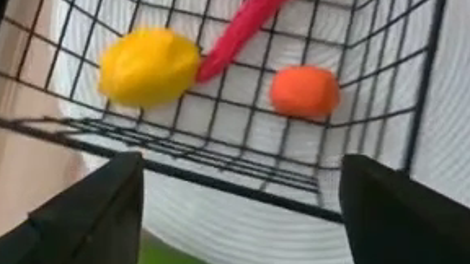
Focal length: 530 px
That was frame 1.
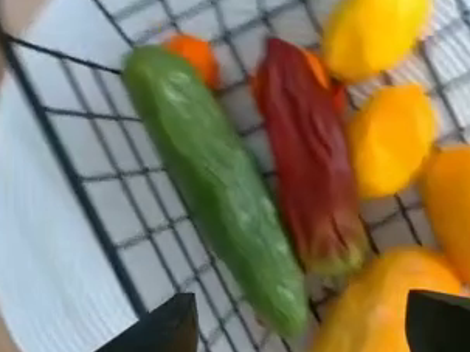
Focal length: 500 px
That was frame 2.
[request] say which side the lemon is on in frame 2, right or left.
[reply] right
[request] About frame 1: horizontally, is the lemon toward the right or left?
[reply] left
